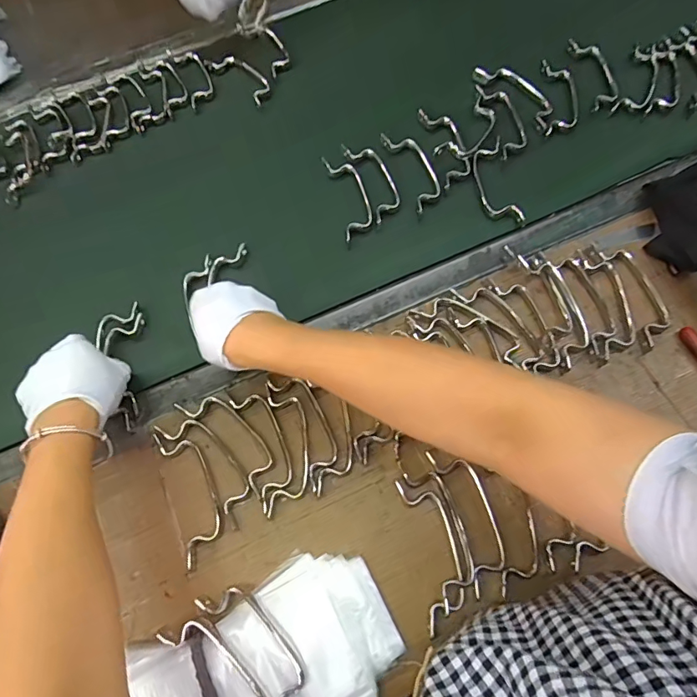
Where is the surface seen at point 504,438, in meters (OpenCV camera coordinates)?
(0.103, 0.059, 0.309)

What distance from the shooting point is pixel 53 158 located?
2.047 ft

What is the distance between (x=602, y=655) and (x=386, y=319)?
350 millimetres

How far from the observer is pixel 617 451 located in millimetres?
256

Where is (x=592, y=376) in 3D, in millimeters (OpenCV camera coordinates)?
(244, 28, 469)

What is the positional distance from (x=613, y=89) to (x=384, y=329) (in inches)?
17.80

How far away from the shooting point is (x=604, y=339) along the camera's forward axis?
471mm

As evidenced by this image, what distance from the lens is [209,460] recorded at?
1.514 feet

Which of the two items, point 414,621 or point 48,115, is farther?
point 48,115

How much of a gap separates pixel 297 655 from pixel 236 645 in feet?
0.167

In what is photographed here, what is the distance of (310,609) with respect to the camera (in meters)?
0.400

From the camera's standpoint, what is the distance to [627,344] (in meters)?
0.468

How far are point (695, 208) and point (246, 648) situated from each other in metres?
0.618

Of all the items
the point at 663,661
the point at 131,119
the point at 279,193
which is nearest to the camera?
the point at 663,661

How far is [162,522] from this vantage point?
44.6 centimetres

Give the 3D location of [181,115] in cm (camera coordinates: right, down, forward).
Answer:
(-23.0, -32.1, 64.6)

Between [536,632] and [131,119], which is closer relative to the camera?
[536,632]

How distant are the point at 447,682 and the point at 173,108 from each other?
0.711 m

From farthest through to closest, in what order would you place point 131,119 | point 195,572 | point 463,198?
point 131,119 > point 463,198 > point 195,572

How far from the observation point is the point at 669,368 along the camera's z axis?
0.466 metres

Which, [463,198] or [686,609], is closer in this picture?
[686,609]

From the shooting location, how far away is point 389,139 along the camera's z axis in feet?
1.932

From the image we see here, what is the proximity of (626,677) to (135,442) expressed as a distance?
0.434 meters
